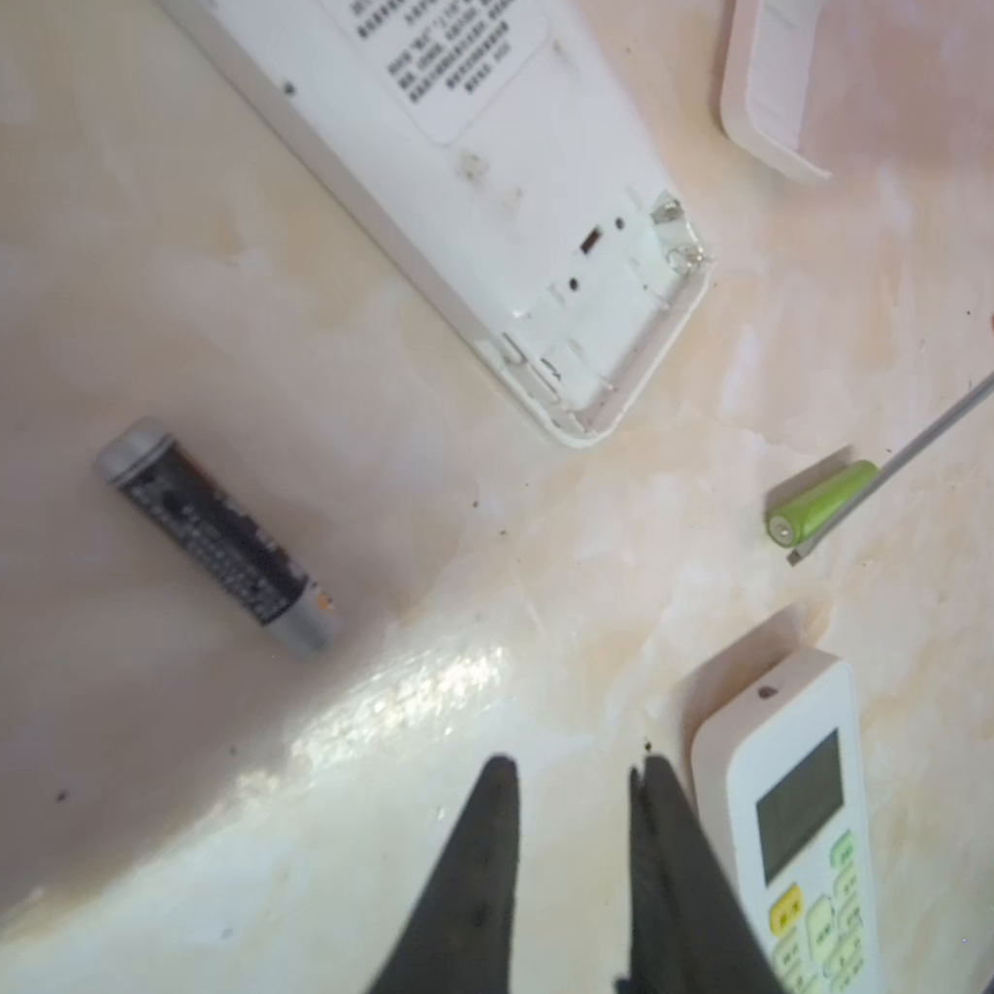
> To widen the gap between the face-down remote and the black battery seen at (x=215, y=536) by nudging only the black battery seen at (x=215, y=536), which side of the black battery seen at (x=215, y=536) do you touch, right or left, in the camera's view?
right
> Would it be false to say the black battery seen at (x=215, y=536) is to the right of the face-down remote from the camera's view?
yes
